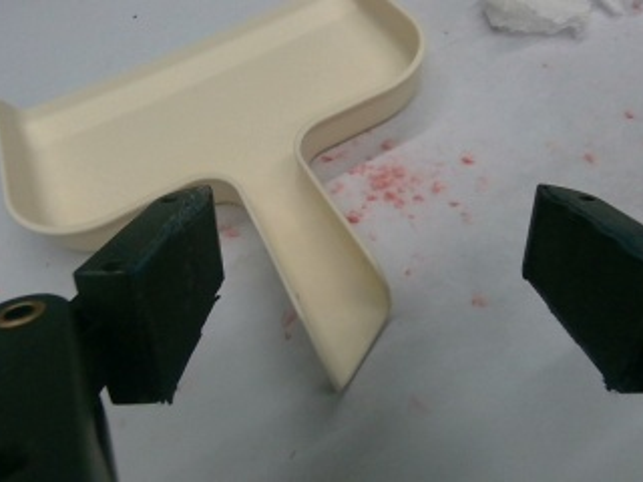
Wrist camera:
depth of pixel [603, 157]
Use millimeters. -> 158 millimetres
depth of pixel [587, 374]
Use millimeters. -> 122 millimetres
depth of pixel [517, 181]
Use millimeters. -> 158 millimetres
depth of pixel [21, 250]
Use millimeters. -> 176 millimetres
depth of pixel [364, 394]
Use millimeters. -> 129 millimetres
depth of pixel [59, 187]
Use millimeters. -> 189 millimetres
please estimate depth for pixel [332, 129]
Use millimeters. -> 168 millimetres
